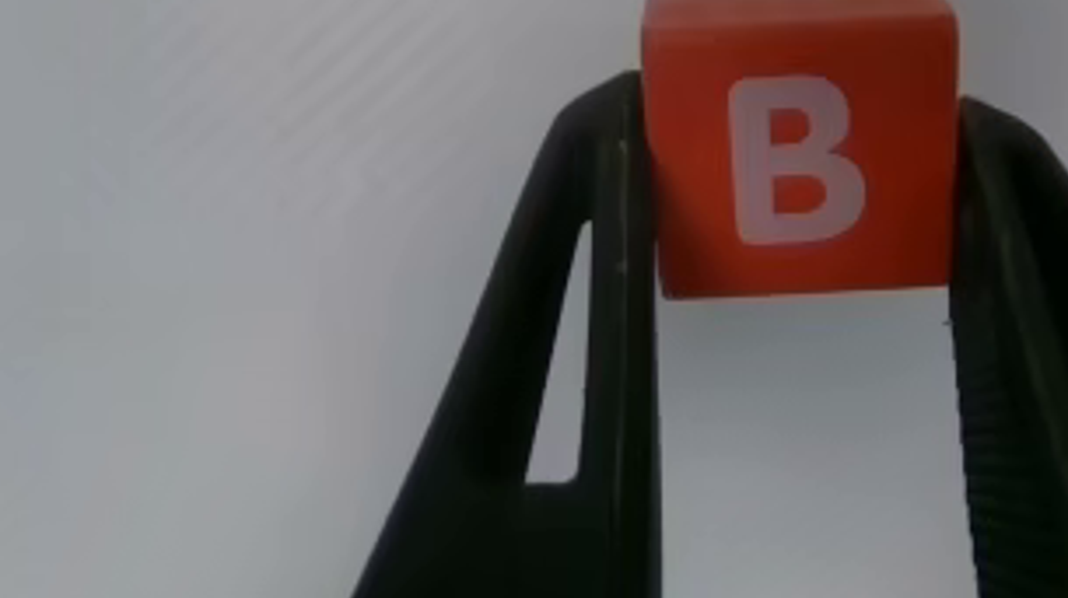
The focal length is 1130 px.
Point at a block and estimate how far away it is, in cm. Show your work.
Pixel: (796, 71)
Endpoints: (650, 146), (954, 130)
Apparent size = sqrt((954 - 650)^2 + (146 - 130)^2) = 304 px
Real size ≈ 2.9 cm
Depth = focal length * real size / apparent size = 1130 * 2.9 / 304 = 10.8 cm
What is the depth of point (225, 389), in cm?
23.7
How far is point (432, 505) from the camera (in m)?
0.078
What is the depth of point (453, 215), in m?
0.226
